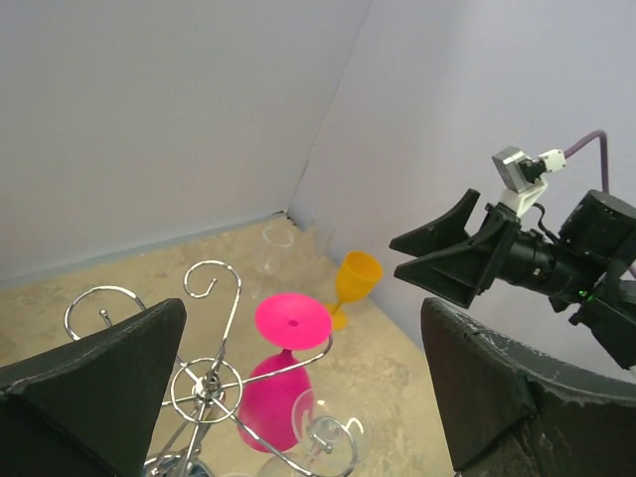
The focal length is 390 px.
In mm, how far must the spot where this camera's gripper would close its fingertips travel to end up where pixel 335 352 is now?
684

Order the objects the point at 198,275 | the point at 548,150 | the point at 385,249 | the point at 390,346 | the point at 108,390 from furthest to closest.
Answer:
1. the point at 385,249
2. the point at 390,346
3. the point at 198,275
4. the point at 548,150
5. the point at 108,390

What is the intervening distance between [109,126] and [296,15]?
0.398 meters

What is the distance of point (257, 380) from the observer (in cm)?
33.2

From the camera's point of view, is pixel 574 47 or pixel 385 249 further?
pixel 385 249

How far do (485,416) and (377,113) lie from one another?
86.7 centimetres

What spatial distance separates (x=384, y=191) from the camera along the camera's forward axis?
0.919 meters

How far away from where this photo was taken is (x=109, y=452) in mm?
94

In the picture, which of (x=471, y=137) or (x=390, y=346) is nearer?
(x=471, y=137)

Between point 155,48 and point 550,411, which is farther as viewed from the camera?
point 155,48

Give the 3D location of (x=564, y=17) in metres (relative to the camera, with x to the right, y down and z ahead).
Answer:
(0.394, -0.365, 0.622)

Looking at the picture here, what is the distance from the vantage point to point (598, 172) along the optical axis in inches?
25.15

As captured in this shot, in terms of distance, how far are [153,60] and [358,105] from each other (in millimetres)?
470

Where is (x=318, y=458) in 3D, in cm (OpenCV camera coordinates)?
(-0.3, 16.5, 29.2)

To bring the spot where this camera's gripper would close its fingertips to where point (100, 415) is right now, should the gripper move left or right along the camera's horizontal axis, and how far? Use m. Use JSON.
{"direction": "left", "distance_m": 0.045}

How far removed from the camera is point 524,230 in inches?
28.74

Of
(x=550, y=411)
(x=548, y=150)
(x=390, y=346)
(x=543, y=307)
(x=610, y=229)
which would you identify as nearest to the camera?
(x=550, y=411)

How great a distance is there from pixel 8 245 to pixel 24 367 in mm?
718

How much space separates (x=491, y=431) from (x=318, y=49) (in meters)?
0.864

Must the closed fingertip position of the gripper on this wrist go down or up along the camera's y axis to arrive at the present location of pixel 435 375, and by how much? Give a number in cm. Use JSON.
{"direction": "down", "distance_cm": 2.0}

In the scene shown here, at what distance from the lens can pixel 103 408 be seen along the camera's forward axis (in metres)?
0.092

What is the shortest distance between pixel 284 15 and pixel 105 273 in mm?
592

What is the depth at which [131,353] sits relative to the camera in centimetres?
10.5

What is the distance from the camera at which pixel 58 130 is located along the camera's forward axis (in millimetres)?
574

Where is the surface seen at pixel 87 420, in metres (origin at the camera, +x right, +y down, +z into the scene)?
(-0.053, 0.040, 0.086)

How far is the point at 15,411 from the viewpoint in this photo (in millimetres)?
66

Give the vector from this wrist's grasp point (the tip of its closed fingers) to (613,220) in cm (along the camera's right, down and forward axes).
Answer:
(27.7, -4.5, 20.4)
